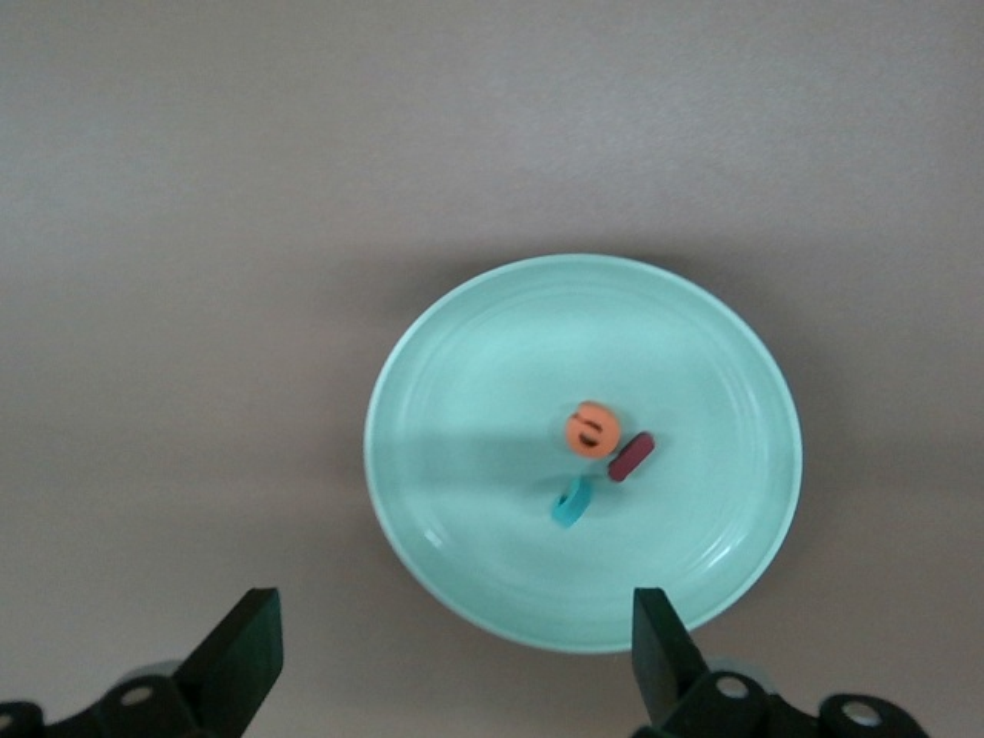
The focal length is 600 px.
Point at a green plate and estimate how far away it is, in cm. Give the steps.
Pixel: (492, 369)
Endpoints: (378, 517), (788, 387)
Size in the image = sqrt((788 - 378)^2 + (517 - 387)^2) = 430 px
True size: about 19.7 cm
Depth = focal length * true size / size in the image = 600 * 19.7 / 430 = 27.5 cm
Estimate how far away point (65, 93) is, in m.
0.286
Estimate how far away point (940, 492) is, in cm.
27.5
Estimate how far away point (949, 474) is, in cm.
27.2
